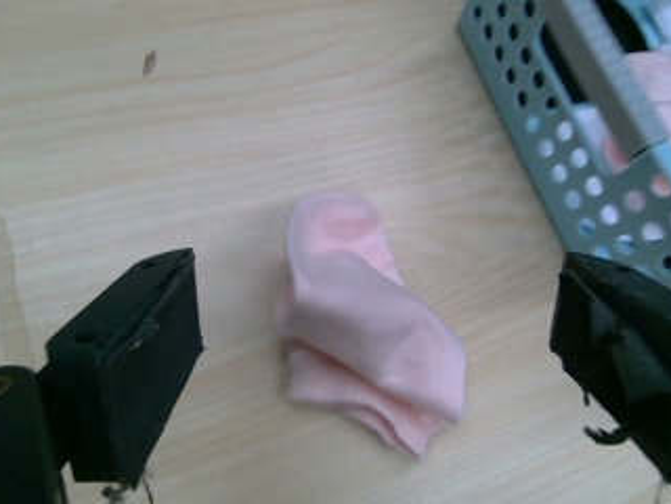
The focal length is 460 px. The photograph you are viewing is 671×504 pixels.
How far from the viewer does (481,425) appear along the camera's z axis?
0.207 m

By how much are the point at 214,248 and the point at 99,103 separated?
0.311 feet

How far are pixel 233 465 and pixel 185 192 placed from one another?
0.405ft

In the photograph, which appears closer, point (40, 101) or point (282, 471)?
point (282, 471)

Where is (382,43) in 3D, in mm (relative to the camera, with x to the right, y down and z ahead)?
(28, -123, 266)

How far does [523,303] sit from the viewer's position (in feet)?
0.753

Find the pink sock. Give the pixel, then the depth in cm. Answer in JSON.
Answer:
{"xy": [363, 320], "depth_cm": 17.0}

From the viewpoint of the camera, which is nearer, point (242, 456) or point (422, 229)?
point (242, 456)

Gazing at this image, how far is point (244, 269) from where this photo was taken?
0.210 m

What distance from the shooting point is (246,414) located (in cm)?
19.1

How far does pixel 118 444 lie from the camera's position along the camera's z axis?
6.6cm

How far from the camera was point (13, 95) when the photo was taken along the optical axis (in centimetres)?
21.6

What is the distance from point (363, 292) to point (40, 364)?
0.438ft

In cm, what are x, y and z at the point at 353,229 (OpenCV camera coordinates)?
(0.8, -1.0, 20.3)

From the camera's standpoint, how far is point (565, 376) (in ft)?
0.726

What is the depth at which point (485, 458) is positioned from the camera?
0.203m

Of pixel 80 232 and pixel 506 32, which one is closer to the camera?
pixel 80 232
